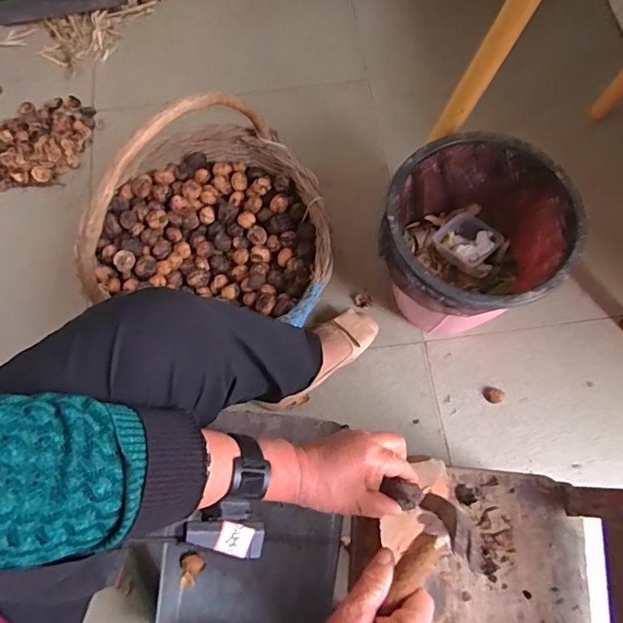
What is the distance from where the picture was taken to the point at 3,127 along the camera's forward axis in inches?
41.94

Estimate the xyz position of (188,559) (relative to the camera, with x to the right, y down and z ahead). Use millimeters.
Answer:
(-190, 383, 764)

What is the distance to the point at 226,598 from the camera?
76.4 cm

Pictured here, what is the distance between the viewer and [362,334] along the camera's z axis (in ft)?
2.762

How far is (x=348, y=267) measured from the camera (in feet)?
3.209

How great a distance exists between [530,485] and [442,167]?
467 mm

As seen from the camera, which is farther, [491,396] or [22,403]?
[491,396]

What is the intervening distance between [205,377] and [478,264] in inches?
20.44

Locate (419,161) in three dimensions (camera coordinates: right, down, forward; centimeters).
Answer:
(15.5, -21.5, 71.2)

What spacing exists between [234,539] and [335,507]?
0.096 meters

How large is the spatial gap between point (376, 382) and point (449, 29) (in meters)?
0.872

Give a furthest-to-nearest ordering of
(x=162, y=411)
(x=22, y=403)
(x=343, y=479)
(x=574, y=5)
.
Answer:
1. (x=574, y=5)
2. (x=343, y=479)
3. (x=162, y=411)
4. (x=22, y=403)

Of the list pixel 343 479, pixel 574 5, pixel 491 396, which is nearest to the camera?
pixel 343 479

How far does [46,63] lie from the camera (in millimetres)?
1149

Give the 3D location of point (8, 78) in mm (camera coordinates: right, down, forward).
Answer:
(-698, -537, 1141)

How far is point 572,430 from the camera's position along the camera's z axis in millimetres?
836

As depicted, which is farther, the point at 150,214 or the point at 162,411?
the point at 150,214

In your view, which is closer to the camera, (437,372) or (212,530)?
(212,530)

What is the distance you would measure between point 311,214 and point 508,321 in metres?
0.408

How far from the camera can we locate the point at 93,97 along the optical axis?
1.109 meters

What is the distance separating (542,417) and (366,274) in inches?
15.79

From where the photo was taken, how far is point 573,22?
106.7 cm

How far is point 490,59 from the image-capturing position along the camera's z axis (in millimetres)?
652
